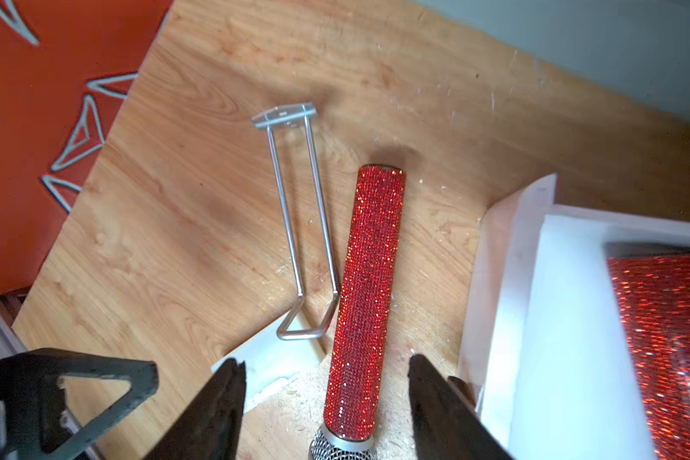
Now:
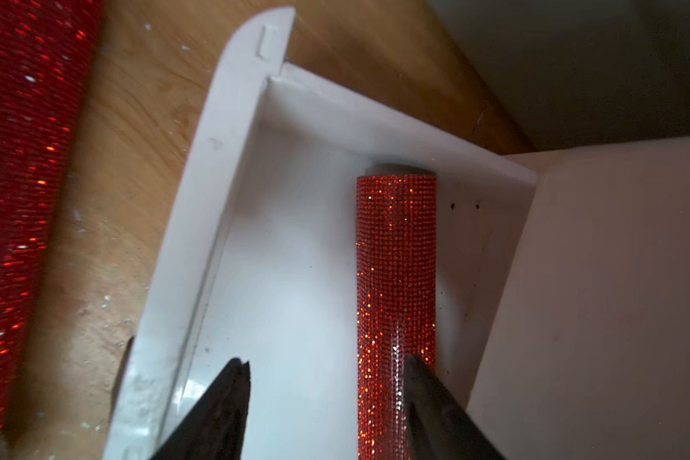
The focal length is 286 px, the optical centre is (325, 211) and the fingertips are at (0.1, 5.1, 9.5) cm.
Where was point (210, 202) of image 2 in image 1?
[519, 290]
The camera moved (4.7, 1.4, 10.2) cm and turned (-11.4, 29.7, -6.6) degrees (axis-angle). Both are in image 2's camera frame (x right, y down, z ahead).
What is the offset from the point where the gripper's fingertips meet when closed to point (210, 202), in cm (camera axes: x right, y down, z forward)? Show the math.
Same point in image 1: (519, 290)
Lens distortion: small
Corrected for the turn = (519, 290) rotated by (11.4, -29.7, 6.6) degrees = (339, 232)
Shift in x = 339 - 210 = 129 px
Pixels from centre = 339 - 325 = 14 px
Depth = (focal length * move right - pixels from centre * move ahead) / shift = (286 * 4.7 - 14 * 10.2) / 129 = (1344.2 - 142.8) / 129 = 1201.4 / 129 = 9.3 cm
Right of the camera = (x - centre x) * depth / focal length = (210 - 325) * 9.3 / 286 = -3.7 cm
Down from the camera = (y - centre y) * depth / focal length = (202 - 211) * 9.3 / 286 = -0.3 cm
From the fingertips = (right, down, depth) - fingertips = (-3.7, -0.3, 9.3) - (0.1, 5.1, 9.5) = (-3.8, -5.4, -0.2) cm
Between the fingers? no
